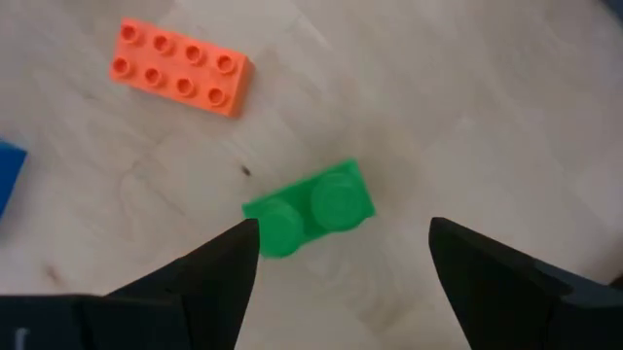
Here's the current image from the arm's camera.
Input: Roughly how far is the spot at pixel x=241, y=153 from the spot at pixel x=56, y=52 in the actual scene? Reply in plain English.
Output: I get 4.5 inches.
Input: What depth would a depth sensor at the camera report for the spot at pixel x=241, y=153? Reply in plain English.
Output: It's about 6.9 inches away.
Input: How far is the spot at pixel x=507, y=134 from me, looking through this camera? Reply in plain English.
Output: Roughly 6.8 inches.
Input: What's the spatial distance between the spot at pixel x=549, y=151 and the spot at pixel x=467, y=170? Reply in plain English.
Output: Roughly 1.8 inches in a straight line.
Input: Tell me how far it is between the spot at pixel x=507, y=134 and the spot at pixel x=264, y=283. Reply in plain English.
Output: They're about 6.4 inches apart.
Input: Looking at this photo, what's the depth of the spot at pixel x=467, y=170? Reply in plain English.
Output: Roughly 6.9 inches from the viewpoint.
Input: From the camera, how far is the spot at pixel x=264, y=283? Reply in plain English.
Output: 7.2 inches from the camera.
